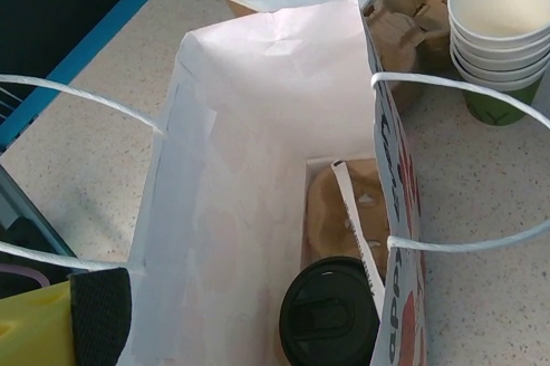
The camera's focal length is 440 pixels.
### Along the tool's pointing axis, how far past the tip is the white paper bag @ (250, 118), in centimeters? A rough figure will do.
Moving straight along its axis, the tool tip reaches the level of the white paper bag @ (250, 118) after 25 cm.

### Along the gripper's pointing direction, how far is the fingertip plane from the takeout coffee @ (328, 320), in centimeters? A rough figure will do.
The axial distance from the jaws to the takeout coffee @ (328, 320) is 15 cm.

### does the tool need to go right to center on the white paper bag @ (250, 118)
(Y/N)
N

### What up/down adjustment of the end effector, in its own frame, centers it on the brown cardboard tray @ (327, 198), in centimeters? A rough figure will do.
The gripper's vertical error to the brown cardboard tray @ (327, 198), expressed in its own frame, is 18 cm down.

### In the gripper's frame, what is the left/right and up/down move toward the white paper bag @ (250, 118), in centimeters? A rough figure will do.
The sideways and vertical offset from the gripper's axis to the white paper bag @ (250, 118) is 6 cm left and 7 cm down.

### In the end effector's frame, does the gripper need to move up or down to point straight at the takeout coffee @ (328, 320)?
In the tool frame, the vertical direction toward the takeout coffee @ (328, 320) is down.

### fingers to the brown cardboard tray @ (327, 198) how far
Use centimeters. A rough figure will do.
Measured at the fingertips, my distance to the brown cardboard tray @ (327, 198) is 35 cm.

